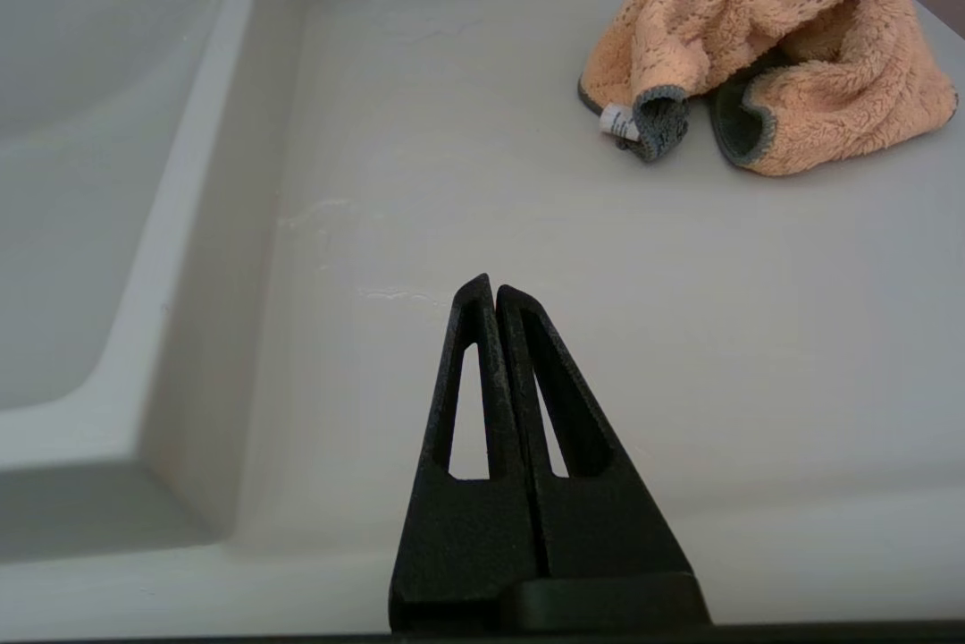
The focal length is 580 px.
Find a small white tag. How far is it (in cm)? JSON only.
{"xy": [617, 122], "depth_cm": 26.6}
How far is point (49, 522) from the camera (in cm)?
17.0
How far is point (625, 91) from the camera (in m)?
0.276
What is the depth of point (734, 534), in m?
0.177
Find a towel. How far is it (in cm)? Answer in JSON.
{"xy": [776, 80], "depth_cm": 24.8}
